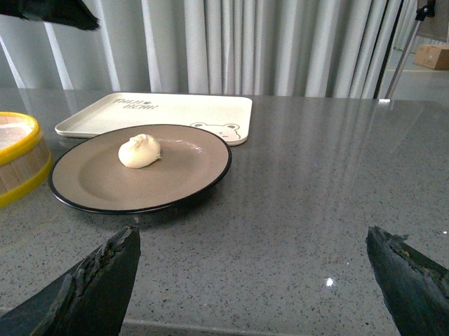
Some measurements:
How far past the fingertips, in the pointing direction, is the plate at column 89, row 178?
22.4 cm

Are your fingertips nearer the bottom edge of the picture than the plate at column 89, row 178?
Yes

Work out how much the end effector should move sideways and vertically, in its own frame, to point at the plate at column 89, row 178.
Left by 18.0 cm, down by 11.5 cm

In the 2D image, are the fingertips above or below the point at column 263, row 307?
Above

